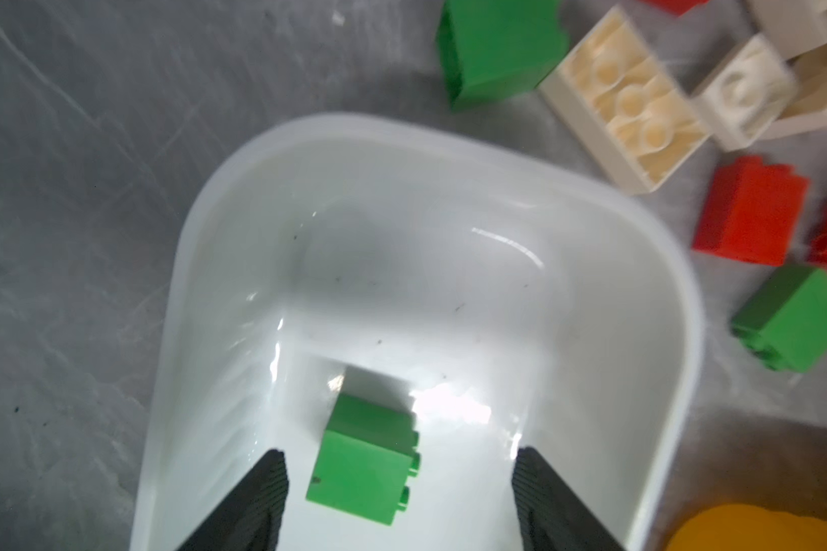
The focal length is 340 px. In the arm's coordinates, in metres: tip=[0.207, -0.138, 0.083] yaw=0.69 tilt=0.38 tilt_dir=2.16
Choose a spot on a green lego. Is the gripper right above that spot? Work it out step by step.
Green lego: at (363, 467)
Where the gripper would land: (398, 374)
Gap right in the picture ~ -0.015 m
Gap up in the picture ~ -0.024 m
Picture right, in the arm's axes = (cos(yaw), sin(yaw)) = (cos(0.69), sin(0.69)) = (0.771, 0.637)
Picture up, in the arm's axes = (-sin(yaw), cos(yaw)) = (-0.637, 0.771)
Move = gap right * picture right + gap up * picture up = -0.015 * (0.771, 0.637) + (-0.024) * (-0.637, 0.771) = (0.004, -0.028) m
New position = tip + move = (0.207, -0.138) + (0.004, -0.028) = (0.211, -0.166) m
Distance to move = sqrt(0.004**2 + (-0.028)**2) = 0.028 m
Lined up (within 0.02 m)? 0.028 >= 0.02, so no
